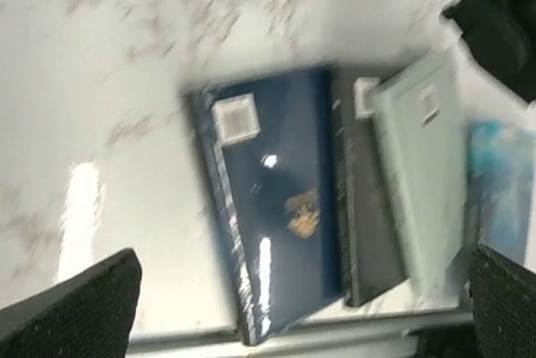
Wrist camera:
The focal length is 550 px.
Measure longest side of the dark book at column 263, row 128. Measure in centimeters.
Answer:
It comes to about 21.0 centimeters.
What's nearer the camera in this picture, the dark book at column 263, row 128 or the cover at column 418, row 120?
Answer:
That's the dark book.
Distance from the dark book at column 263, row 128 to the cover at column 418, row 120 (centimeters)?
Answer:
About 16.3 centimeters apart.
